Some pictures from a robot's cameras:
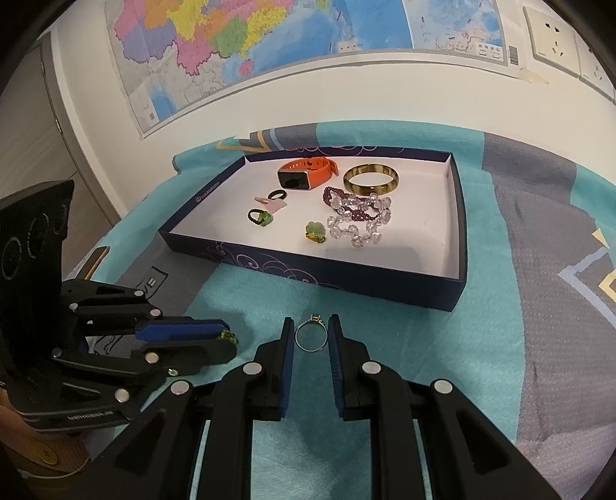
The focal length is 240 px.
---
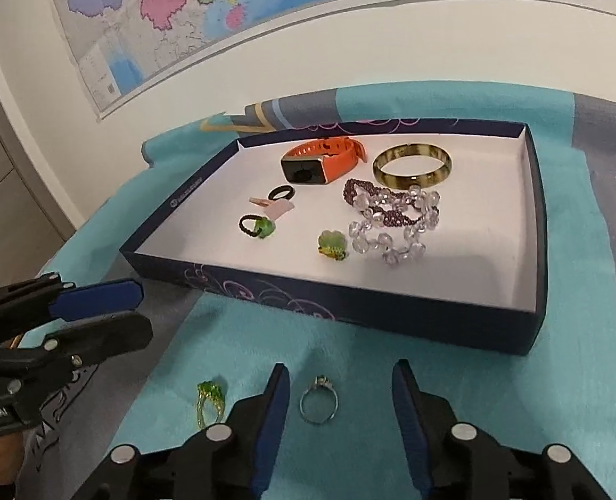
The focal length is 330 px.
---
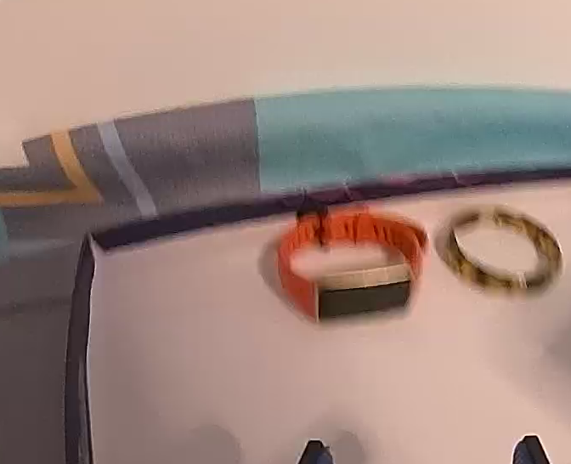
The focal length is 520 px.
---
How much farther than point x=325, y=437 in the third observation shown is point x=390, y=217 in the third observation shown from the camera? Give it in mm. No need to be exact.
73
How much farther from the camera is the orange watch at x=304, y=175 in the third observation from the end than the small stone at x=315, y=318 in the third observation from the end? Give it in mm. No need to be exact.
99
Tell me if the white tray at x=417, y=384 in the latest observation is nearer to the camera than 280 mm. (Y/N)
Y
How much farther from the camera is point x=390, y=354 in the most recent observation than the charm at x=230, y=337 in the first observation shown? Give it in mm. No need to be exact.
76
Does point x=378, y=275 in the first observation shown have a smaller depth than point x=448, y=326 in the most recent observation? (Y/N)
Y
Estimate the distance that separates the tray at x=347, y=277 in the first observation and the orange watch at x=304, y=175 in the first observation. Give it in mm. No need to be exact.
150
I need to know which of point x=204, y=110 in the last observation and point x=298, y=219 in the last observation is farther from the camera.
point x=204, y=110 in the last observation
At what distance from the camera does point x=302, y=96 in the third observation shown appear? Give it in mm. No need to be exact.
316
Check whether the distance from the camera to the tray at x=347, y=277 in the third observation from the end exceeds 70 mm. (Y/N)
Y
